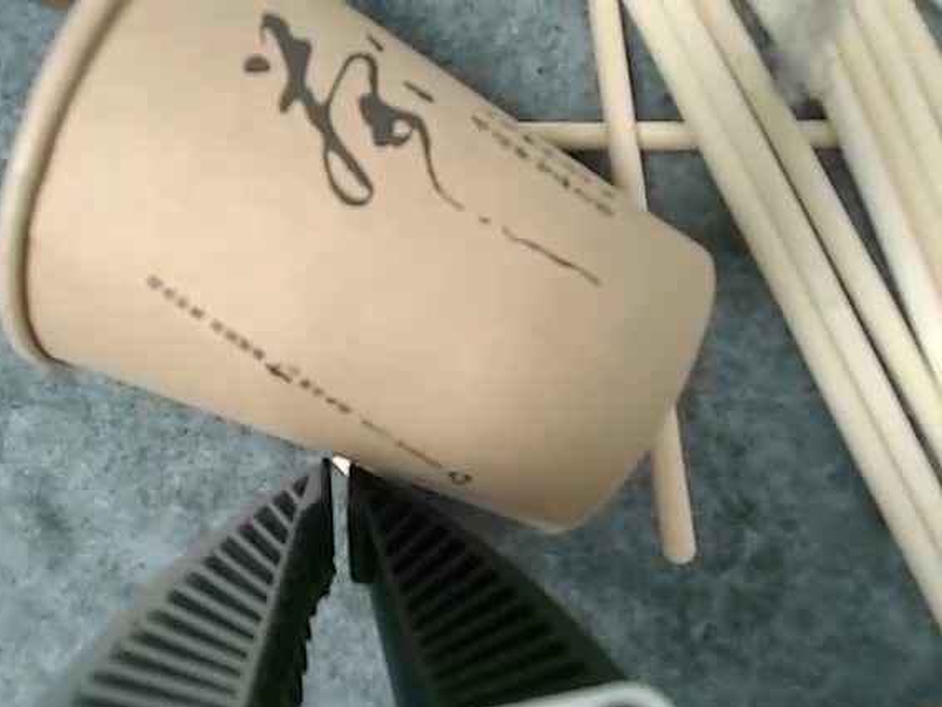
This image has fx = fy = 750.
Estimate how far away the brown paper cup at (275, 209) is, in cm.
9.8
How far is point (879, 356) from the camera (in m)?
0.137
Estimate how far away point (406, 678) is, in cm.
9.1
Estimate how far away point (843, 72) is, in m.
0.135
